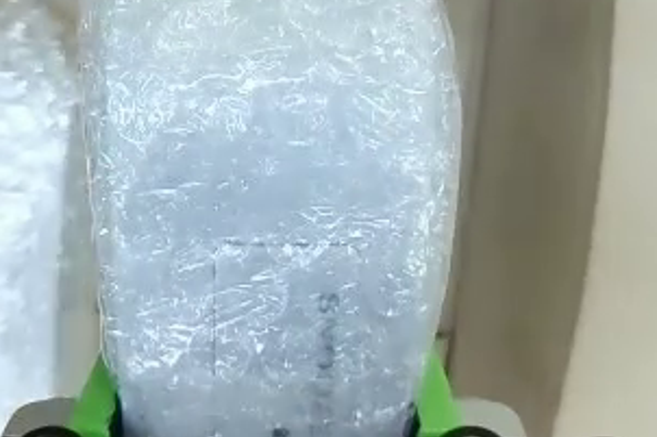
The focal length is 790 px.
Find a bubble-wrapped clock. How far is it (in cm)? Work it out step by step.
Pixel: (266, 151)
Endpoints: (94, 243), (454, 215)
Size in pixels = √((454 − 94)² + (243 − 215)²) = 361 px
Physical size ≈ 5.1 cm
Depth = focal length × physical size / size in pixels = 790 × 5.1 / 361 = 11.2 cm
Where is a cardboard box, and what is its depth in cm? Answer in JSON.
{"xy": [549, 20], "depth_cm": 24.6}
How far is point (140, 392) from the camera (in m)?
0.111
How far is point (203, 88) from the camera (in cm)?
10.2
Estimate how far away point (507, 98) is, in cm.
27.9
